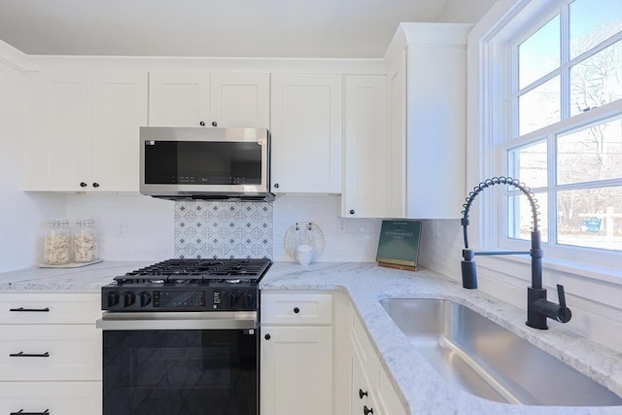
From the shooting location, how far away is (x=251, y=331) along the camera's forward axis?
1.51 meters

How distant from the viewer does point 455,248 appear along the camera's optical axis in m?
1.69

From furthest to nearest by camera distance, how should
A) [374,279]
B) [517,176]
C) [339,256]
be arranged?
[339,256]
[374,279]
[517,176]

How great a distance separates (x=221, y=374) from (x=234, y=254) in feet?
2.89

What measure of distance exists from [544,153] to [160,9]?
90.9 inches

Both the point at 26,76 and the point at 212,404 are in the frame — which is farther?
the point at 26,76

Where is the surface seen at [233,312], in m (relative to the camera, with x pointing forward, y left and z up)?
(1.54, 0.40, -0.54)

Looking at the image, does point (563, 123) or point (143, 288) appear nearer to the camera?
point (563, 123)

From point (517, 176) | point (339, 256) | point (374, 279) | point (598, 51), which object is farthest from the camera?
point (339, 256)

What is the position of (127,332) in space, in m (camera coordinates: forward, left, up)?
(1.49, 0.92, -0.63)

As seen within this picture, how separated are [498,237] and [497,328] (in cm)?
50

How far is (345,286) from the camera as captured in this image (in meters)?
1.56

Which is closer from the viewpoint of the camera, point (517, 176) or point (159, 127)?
point (517, 176)

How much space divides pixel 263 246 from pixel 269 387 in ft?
3.06

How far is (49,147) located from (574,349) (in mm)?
2756

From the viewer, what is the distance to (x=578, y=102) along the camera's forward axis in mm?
1032

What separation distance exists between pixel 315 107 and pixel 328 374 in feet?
5.25

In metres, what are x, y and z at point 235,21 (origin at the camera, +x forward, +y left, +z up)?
(2.04, 0.52, 1.28)

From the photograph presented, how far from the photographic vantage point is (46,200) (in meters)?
2.06

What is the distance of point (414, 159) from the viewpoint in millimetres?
1596

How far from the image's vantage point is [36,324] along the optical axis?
5.17ft

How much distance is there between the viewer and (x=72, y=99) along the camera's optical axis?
191 centimetres

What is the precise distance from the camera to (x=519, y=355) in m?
0.98
